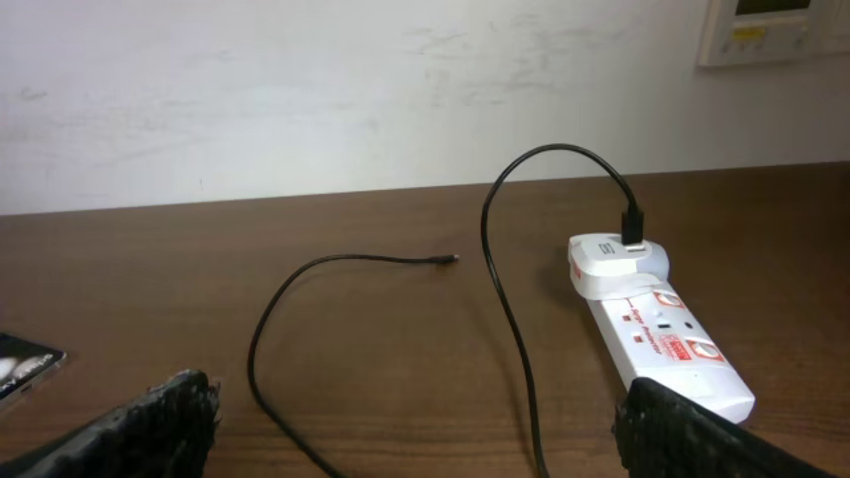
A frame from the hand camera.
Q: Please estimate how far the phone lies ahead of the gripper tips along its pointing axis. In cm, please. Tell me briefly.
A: It's 21.3 centimeters.
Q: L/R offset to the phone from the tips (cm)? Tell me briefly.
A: Should be 33.3 centimeters left.
